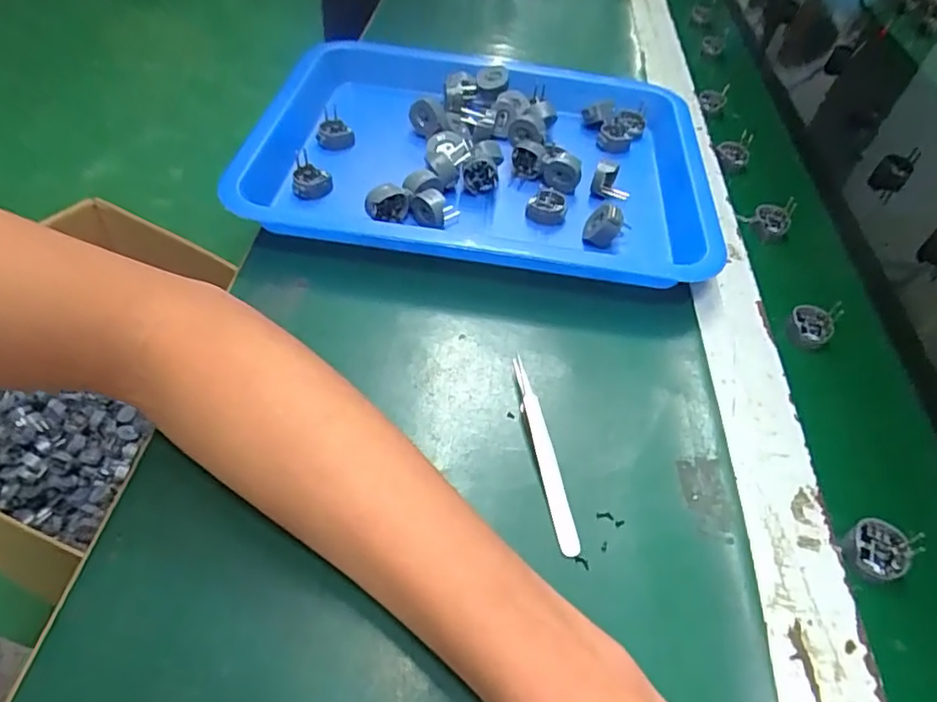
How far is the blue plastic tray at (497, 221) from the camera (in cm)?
45.7
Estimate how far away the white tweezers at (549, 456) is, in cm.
30.4
